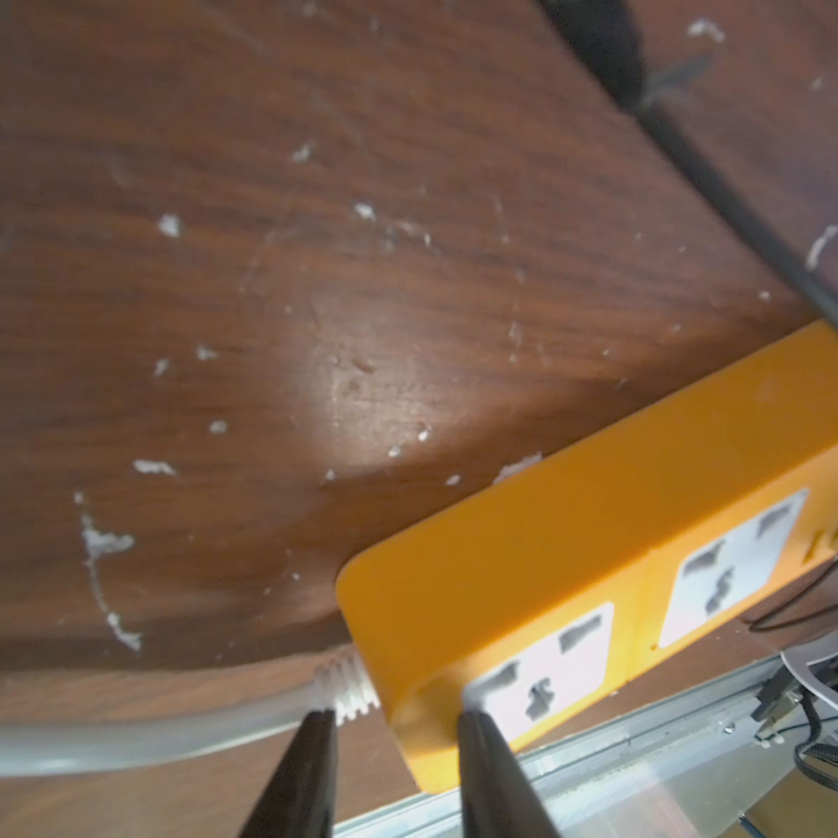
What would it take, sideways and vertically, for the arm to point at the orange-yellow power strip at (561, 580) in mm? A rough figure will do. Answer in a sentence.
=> Correction is 31mm to the right and 27mm up.
